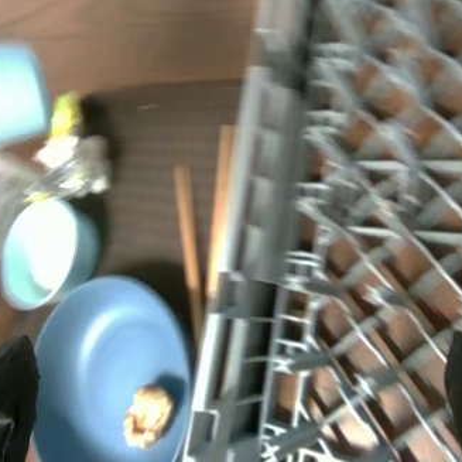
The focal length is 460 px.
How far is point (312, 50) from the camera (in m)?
0.427
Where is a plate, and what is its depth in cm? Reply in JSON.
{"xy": [110, 344], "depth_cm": 47.2}
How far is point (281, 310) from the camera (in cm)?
38.4
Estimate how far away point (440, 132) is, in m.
0.359
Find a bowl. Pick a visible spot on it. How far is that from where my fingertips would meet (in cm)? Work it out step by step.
Where the fingertips would meet: at (244, 373), depth ≈ 9.5 cm
Bowl: at (50, 249), depth ≈ 54.5 cm
Ahead = object depth - fingertip depth = 54.5 - 9.5 = 45.0 cm
Right of the fingertips ≈ -23.3 cm
Down from the fingertips ≈ 1.8 cm
Straight-line distance = sqrt(ahead^2 + right^2 + down^2) = sqrt(45.0^2 + (-23.3)^2 + 1.8^2) = 50.7 cm
